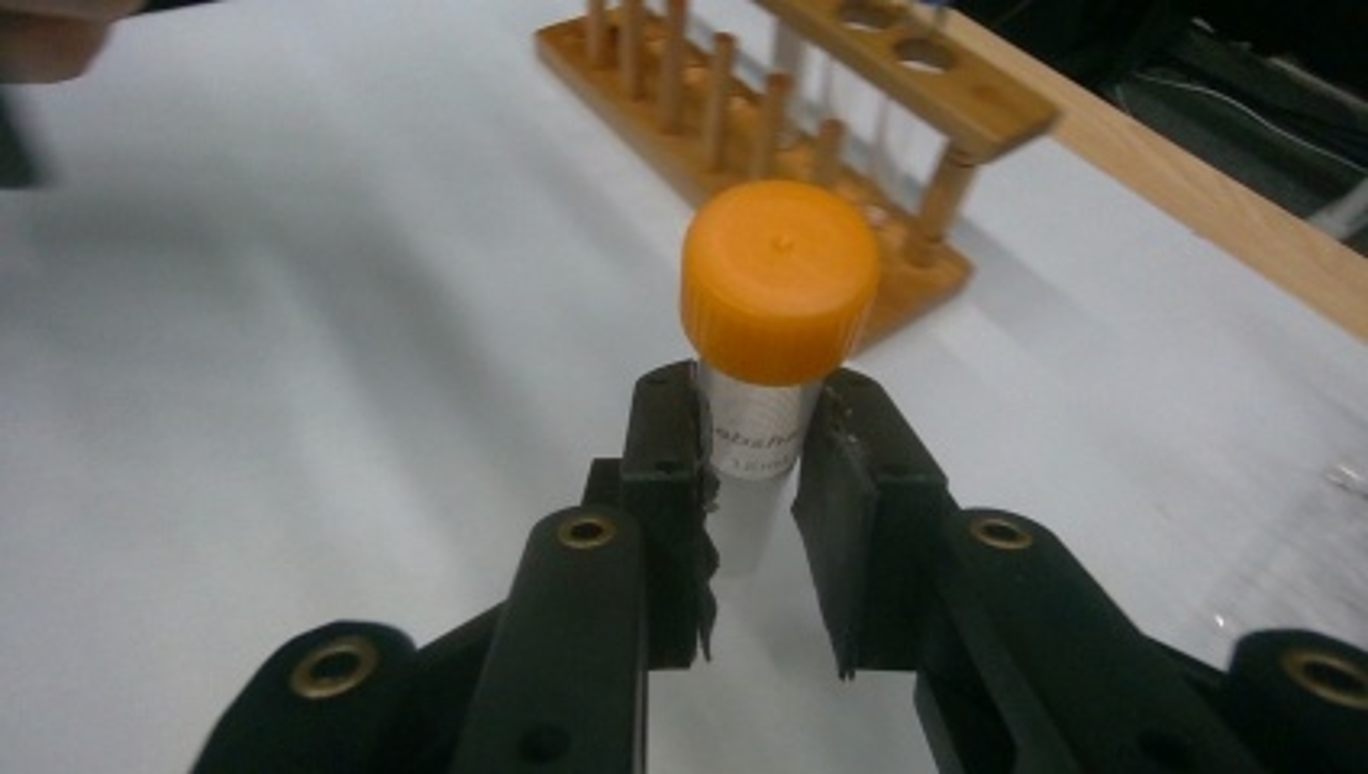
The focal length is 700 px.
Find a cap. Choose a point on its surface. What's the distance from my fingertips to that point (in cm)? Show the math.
Where the fingertips would meet: at (738, 427), depth ≈ 11.2 cm
Cap: at (782, 249), depth ≈ 5.9 cm
Forward = object depth - fingertip depth = 5.9 - 11.2 = -5.3 cm
Right of the fingertips ≈ -0.1 cm
Down from the fingertips ≈ -1.8 cm
Distance = √(forward² + right² + down²) = √((-5.3)² + (-0.1)² + (-1.8)²) = 5.6 cm
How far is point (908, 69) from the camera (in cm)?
23.0
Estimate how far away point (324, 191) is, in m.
0.299
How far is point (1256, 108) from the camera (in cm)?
156.5
